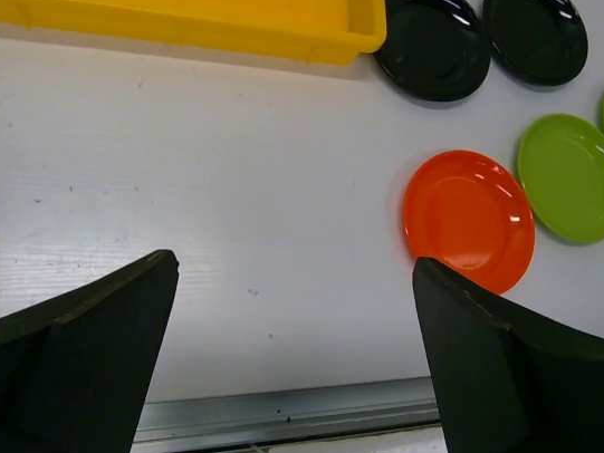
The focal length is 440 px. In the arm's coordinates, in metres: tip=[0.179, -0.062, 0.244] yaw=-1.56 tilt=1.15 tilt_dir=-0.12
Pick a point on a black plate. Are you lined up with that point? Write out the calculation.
Black plate: at (435, 52)
Spot straight below the gripper: (226, 299)
Offset right in the picture ≈ 0.211 m
Offset up in the picture ≈ 0.271 m
Picture right, in the arm's axes = (cos(yaw), sin(yaw)) = (cos(-1.56), sin(-1.56)) = (0.011, -1.000)
Picture up, in the arm's axes = (-sin(yaw), cos(yaw)) = (1.000, 0.011)
Move = offset right · picture right + offset up · picture up = 0.211 · (0.011, -1.000) + 0.271 · (1.000, 0.011) = (0.273, -0.208) m
Target = tip + move = (0.179, -0.062) + (0.273, -0.208) = (0.452, -0.270) m
Length of the move = √(0.273² + (-0.208)²) = 0.343 m
Lined up (within 0.02 m)? 0.343 ≥ 0.02, so no
